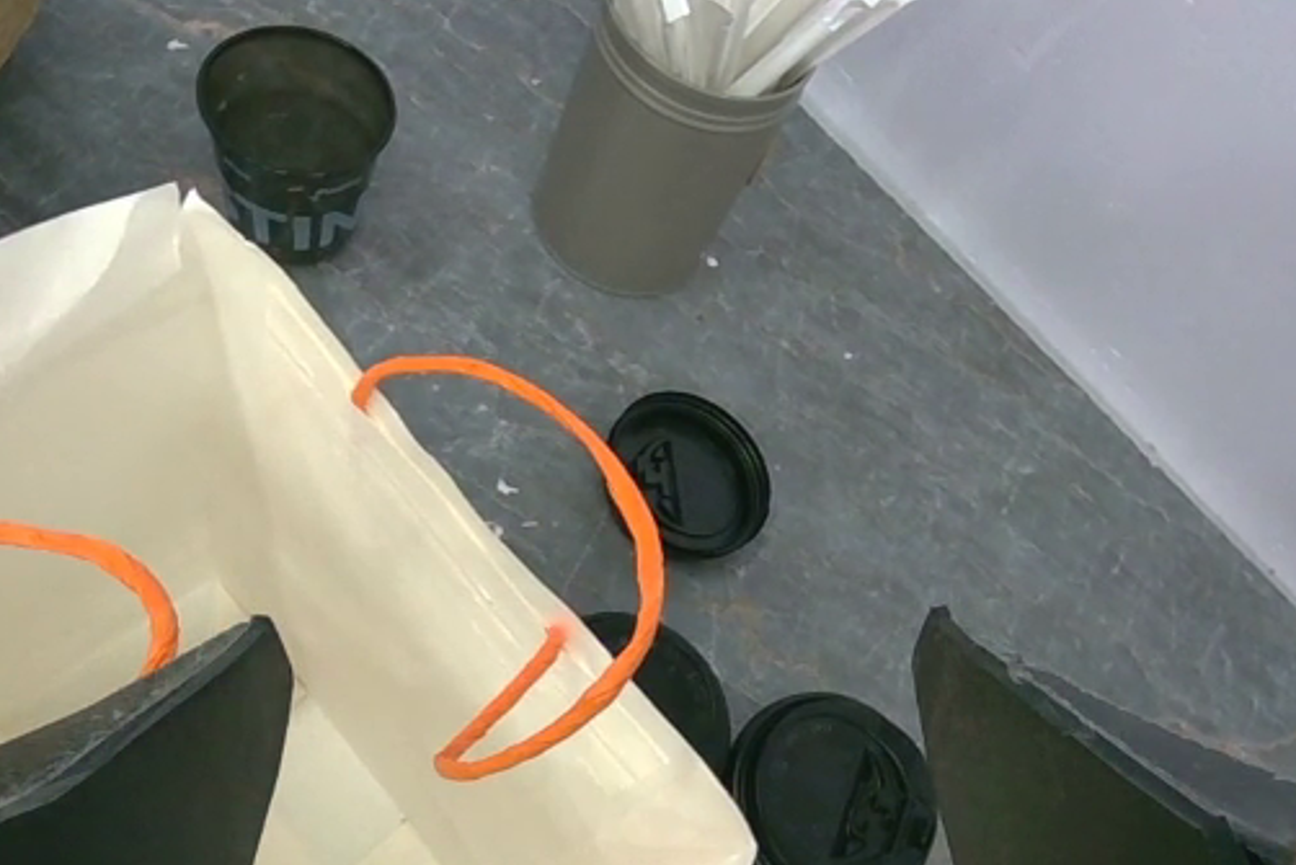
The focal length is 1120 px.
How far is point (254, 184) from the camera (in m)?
0.51
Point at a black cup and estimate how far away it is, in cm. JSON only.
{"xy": [293, 94], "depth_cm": 54.7}
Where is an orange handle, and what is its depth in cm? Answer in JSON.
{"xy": [636, 502], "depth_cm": 20.6}
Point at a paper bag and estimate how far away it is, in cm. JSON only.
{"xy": [89, 383], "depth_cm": 29.1}
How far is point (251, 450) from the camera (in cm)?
35.7
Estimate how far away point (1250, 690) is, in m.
0.65
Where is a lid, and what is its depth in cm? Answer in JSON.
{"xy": [832, 791], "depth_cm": 43.9}
